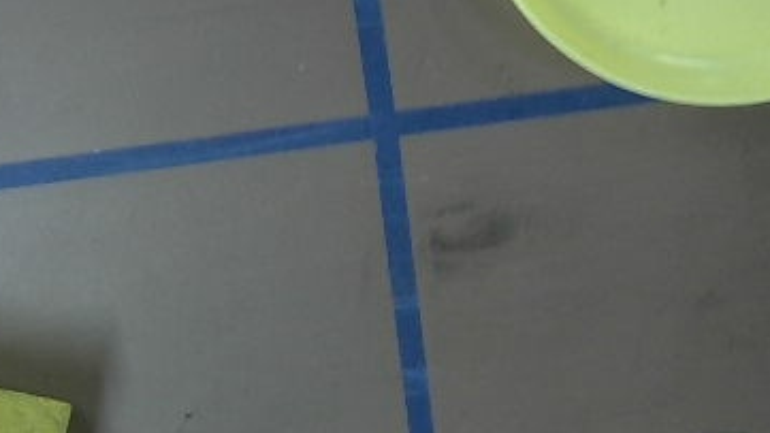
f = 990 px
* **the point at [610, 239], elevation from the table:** 0.0 cm
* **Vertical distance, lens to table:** 36.2 cm
